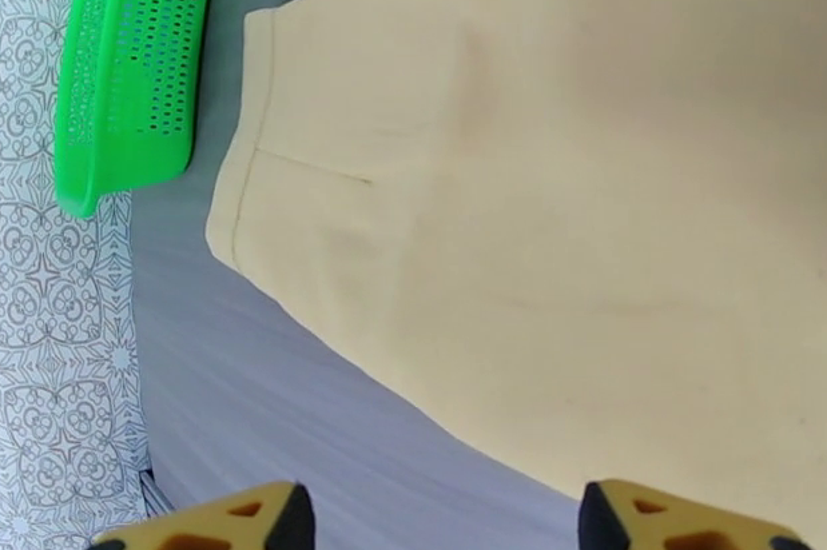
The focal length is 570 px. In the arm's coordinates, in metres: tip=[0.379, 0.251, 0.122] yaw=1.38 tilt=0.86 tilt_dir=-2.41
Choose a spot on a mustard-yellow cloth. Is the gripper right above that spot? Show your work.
Mustard-yellow cloth: at (619, 164)
Where the gripper would land: (684, 381)
Gap right in the picture ≈ -0.025 m
Gap up in the picture ≈ 0.072 m
Picture right, in the arm's axes = (cos(yaw), sin(yaw)) = (cos(1.38), sin(1.38)) = (0.190, 0.982)
Picture up, in the arm's axes = (-sin(yaw), cos(yaw)) = (-0.982, 0.190)
Move = gap right × picture right + gap up × picture up = -0.025 × (0.190, 0.982) + 0.072 × (-0.982, 0.190) = (-0.075, -0.011) m
New position = tip + move = (0.379, 0.251) + (-0.075, -0.011) = (0.304, 0.240) m
Distance to move = √((-0.075)² + (-0.011)²) = 0.076 m
Lined up (within 0.02 m)? 0.076 ≥ 0.02, so no
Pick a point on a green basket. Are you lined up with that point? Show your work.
Green basket: at (132, 40)
Where the gripper would land: (684, 381)
Gap right in the picture ≈ -0.341 m
Gap up in the picture ≈ 0.191 m
Picture right, in the arm's axes = (cos(yaw), sin(yaw)) = (cos(1.38), sin(1.38)) = (0.190, 0.982)
Picture up, in the arm's axes = (-sin(yaw), cos(yaw)) = (-0.982, 0.190)
Move = gap right × picture right + gap up × picture up = -0.341 × (0.190, 0.982) + 0.191 × (-0.982, 0.190) = (-0.252, -0.299) m
New position = tip + move = (0.379, 0.251) + (-0.252, -0.299) = (0.127, -0.048) m
Distance to move = √((-0.252)² + (-0.299)²) = 0.391 m
Lined up (within 0.02 m)? 0.391 ≥ 0.02, so no
